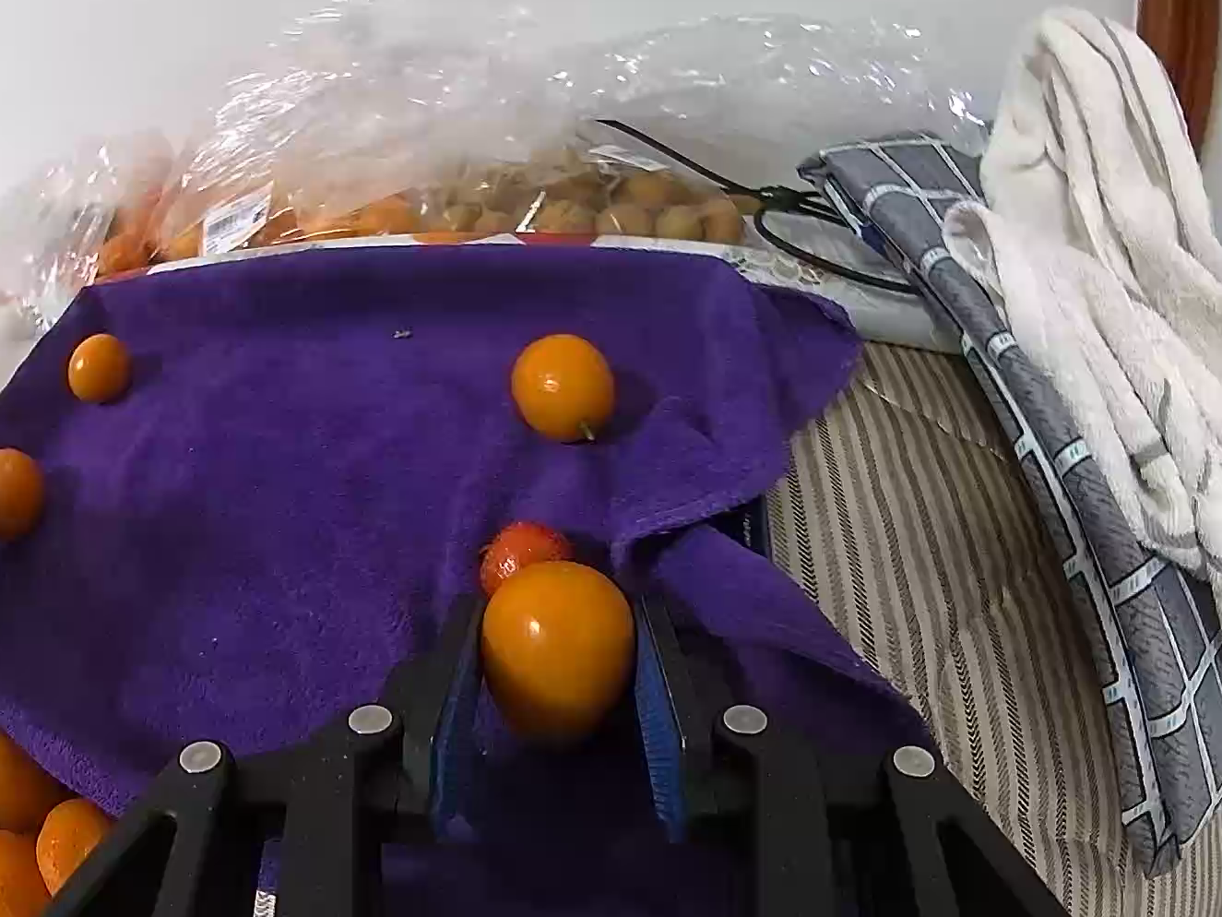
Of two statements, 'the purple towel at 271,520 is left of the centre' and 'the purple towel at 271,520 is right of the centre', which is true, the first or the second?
the first

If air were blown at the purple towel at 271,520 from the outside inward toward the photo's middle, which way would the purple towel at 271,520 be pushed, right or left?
right

